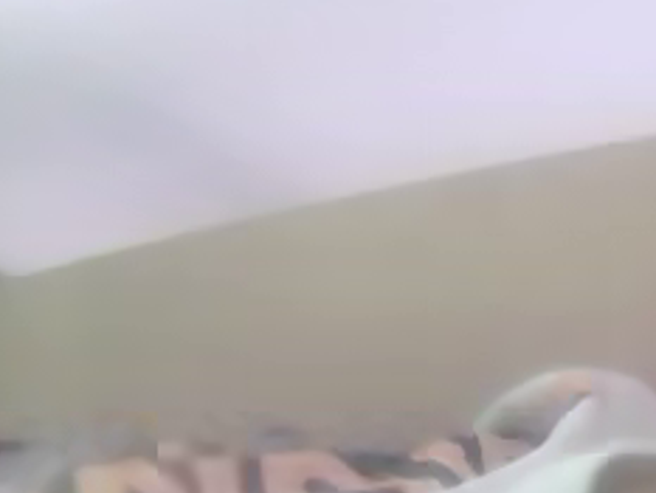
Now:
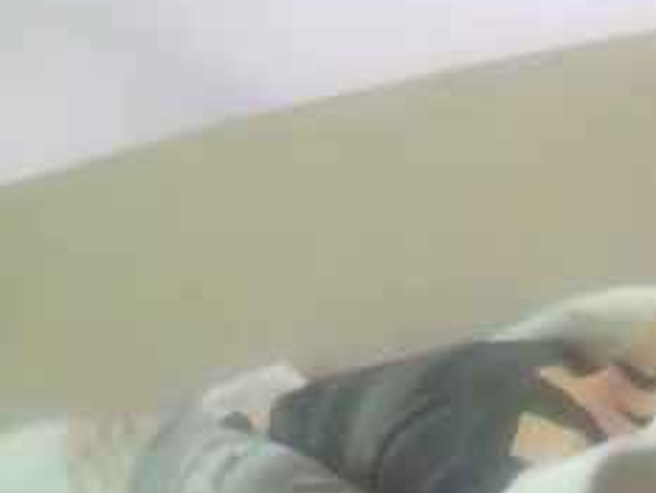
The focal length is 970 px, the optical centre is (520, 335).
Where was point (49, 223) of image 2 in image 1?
[78, 316]
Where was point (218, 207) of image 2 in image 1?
[245, 306]
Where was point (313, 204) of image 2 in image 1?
[338, 306]
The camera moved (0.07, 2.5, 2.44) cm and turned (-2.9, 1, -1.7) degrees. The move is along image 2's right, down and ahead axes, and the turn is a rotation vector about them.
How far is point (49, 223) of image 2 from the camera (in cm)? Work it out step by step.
Match in image 1: (78, 316)
Lens distortion: too large to triangulate
Depth ≈ 69.3 cm
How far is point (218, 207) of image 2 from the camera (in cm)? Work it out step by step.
Match in image 1: (245, 306)
Lens distortion: too large to triangulate
Depth ≈ 57.6 cm
